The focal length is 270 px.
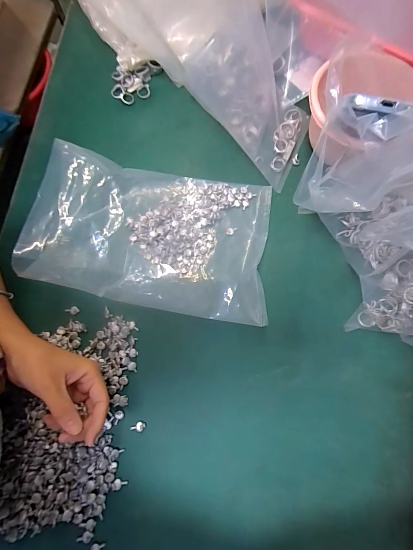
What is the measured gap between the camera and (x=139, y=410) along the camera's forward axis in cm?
33.5

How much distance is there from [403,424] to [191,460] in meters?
0.265

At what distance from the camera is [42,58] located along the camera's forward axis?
1.318 metres

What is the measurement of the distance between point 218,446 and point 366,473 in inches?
7.05

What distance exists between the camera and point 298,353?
0.352m

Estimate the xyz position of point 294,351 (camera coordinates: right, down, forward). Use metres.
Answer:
(0.117, 0.102, 0.352)

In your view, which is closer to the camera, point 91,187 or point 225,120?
point 91,187

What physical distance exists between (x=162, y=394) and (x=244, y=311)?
14.8cm

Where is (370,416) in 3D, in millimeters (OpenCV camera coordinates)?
(206, 178, 327)

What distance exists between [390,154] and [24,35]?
5.807 feet

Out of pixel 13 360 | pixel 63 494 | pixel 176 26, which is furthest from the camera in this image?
pixel 176 26

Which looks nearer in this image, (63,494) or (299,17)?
(63,494)

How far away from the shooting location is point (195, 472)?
0.316 metres

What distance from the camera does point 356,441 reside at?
0.321 meters

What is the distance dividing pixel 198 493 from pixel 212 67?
2.004 feet

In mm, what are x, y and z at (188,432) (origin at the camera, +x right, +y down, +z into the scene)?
(-22, 194, 330)

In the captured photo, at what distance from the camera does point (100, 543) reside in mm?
297

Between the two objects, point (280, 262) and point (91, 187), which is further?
point (280, 262)

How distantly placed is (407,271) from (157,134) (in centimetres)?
43.9

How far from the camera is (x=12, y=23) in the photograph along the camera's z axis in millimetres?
1345

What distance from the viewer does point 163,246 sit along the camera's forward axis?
386 mm

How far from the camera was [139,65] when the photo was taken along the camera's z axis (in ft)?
1.525

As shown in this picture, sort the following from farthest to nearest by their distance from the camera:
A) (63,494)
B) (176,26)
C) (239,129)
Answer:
(176,26)
(239,129)
(63,494)
